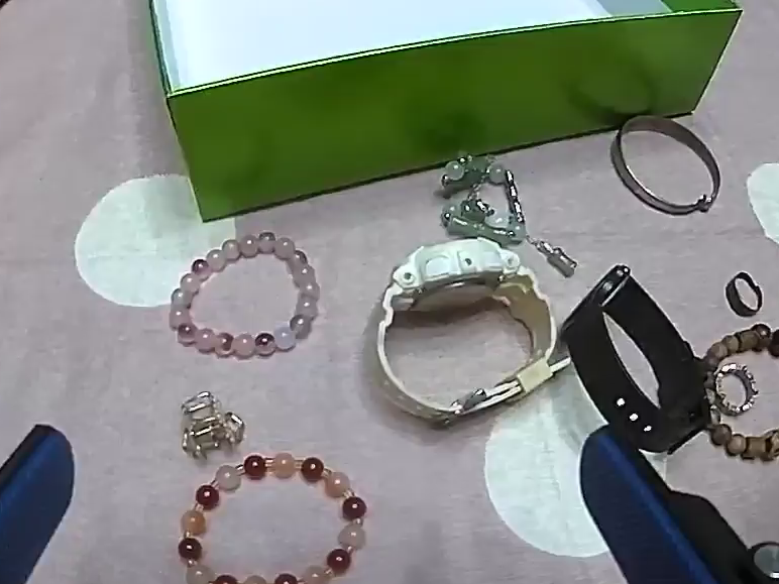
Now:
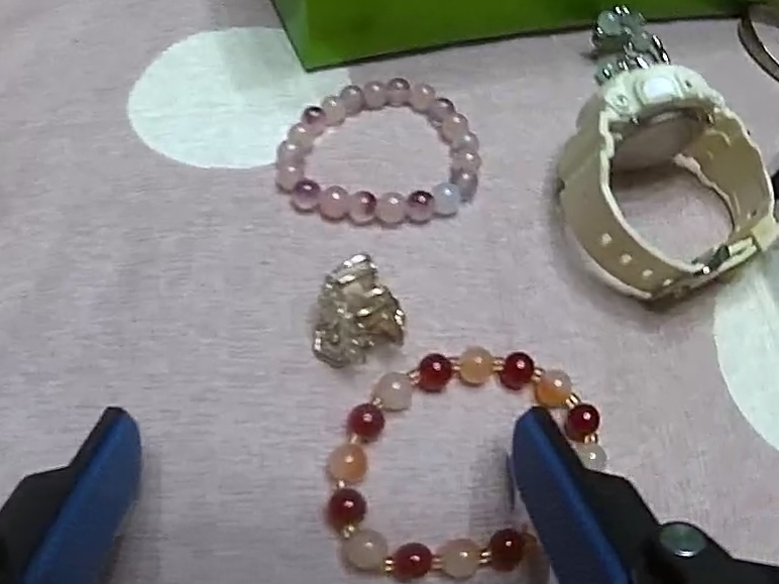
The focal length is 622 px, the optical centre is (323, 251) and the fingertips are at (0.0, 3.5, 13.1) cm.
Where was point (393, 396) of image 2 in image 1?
[225, 481]
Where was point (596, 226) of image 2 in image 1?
[379, 373]
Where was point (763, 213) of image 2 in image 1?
[540, 356]
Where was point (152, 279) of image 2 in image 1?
[86, 389]
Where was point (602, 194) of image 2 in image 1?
[378, 353]
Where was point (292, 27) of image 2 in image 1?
[195, 181]
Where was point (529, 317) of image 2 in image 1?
[332, 430]
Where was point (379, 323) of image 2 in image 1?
[221, 433]
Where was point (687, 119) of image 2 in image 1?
[475, 284]
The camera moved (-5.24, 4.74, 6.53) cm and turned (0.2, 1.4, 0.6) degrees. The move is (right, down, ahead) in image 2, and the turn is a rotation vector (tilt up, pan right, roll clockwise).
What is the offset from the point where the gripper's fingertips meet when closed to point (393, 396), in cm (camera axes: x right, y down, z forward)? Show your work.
Same point in image 1: (225, 481)
Lens distortion: small
Corrected for the turn = (225, 481) rotated by (-0.2, -1.4, -0.6) degrees = (212, 486)
Parallax in x = 212 - 393 = -181 px
Pixels from centre = 212 - 323 = -111 px
Depth = (focal length × move right - pixels from centre × move ahead) / parallax = (622 × (-5.24) - (-111) × 6.53) / (-181) = (-3259.28 - (-724.83)) / (-181) = -2534.45 / (-181) = 14.0 cm
Right of the camera = (x - centre x) × depth / focal length = (393 - 323) × 14.0 / 622 = 1.6 cm
Down from the camera = (y - centre y) × depth / focal length = (396 - 251) × 14.0 / 622 = 3.3 cm
From the fingertips = (right, down, depth) - fingertips = (1.6, 3.3, 14.0) - (0.0, 3.5, 13.1) = (1.6, -0.2, 0.9) cm
Between the fingers? maybe
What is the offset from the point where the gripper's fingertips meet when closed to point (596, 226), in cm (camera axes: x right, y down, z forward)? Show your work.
Same point in image 1: (379, 373)
Lens distortion: too large to triangulate
Depth ≈ 14.2 cm
Right of the camera ≈ 6.7 cm
Down from the camera ≈ -0.6 cm
From the fingertips = (right, down, depth) - fingertips = (6.7, -0.6, 14.2) - (0.0, 3.5, 13.1) = (6.7, -4.1, 1.1) cm
Between the fingers? no
